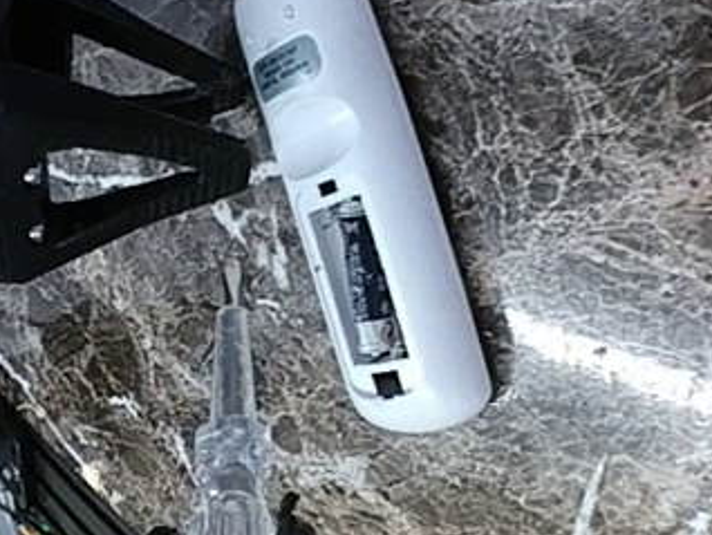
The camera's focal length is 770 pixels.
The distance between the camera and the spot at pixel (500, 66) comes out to 7.3 in.
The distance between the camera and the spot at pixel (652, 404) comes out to 7.1 in.
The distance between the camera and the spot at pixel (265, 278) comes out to 10.5 in.
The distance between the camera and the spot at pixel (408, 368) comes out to 8.1 in.
